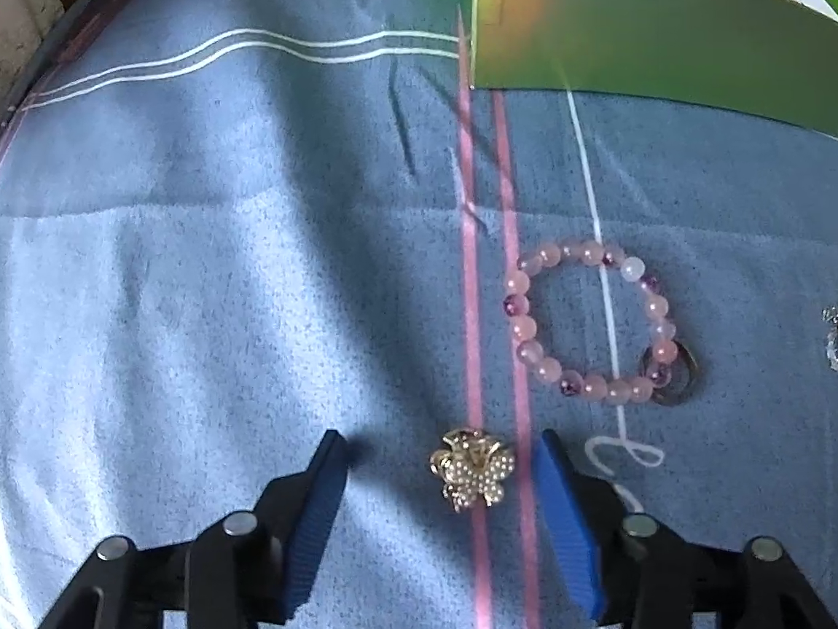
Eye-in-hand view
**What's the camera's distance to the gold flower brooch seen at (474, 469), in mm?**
121

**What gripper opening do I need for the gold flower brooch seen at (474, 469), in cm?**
2.3

